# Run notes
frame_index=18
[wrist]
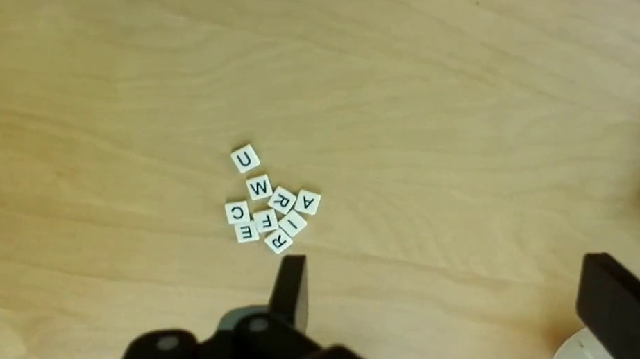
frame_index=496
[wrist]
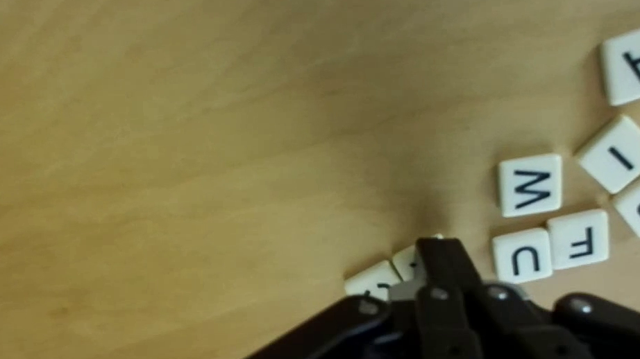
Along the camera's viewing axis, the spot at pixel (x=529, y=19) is 13.9 cm out.
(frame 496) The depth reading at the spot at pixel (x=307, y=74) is 14.9 cm.
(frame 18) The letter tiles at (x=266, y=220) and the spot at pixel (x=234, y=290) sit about 7.8 cm from each other.
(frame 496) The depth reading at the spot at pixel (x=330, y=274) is 17.8 cm.
